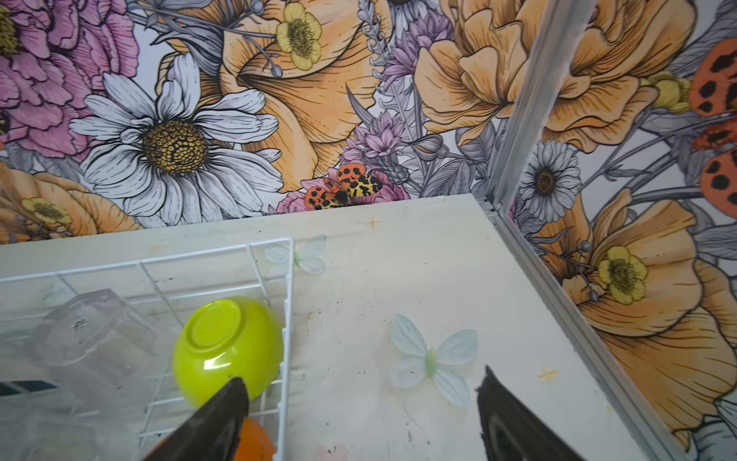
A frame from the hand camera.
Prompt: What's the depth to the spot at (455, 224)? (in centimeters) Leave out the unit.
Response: 44.4

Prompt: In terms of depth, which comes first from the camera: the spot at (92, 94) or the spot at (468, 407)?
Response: spot at (468, 407)

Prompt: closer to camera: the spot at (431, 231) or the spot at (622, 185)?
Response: spot at (622, 185)

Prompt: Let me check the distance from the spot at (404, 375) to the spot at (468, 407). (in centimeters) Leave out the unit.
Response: 6.7

